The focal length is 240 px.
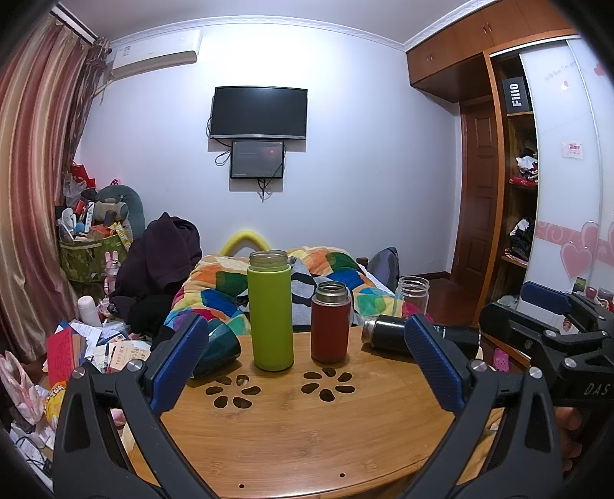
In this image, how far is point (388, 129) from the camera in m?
1.880

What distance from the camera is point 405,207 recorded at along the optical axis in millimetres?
2103

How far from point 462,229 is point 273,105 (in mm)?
2238

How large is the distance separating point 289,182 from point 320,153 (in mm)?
350

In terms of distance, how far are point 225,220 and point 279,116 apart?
91.7 cm

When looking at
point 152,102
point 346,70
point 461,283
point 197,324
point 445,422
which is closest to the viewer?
point 197,324

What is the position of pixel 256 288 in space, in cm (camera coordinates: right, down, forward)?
(-6.8, 5.4, 30.5)

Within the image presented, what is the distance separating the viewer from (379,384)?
291mm

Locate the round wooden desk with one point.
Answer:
(307, 434)

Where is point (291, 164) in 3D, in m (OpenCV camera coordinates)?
(-0.128, -0.656, 1.781)

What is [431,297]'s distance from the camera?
6.681 feet

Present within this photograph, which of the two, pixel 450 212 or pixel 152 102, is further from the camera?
pixel 450 212

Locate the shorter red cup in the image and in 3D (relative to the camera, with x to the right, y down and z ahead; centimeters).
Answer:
(331, 323), at (3.5, 11.0, 33.5)

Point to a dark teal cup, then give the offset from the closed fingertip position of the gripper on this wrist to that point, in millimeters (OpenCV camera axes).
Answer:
(219, 347), offset (-128, 110, 173)

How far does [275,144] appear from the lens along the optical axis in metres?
1.648

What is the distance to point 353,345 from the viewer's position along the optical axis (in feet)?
1.319

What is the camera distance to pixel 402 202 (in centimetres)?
208.6

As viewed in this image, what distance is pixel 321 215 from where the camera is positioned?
6.354 ft

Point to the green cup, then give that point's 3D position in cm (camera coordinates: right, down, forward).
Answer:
[269,311], at (-5.2, 8.6, 31.1)

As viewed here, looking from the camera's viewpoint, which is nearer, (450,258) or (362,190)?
(362,190)

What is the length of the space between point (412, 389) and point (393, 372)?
0.161ft
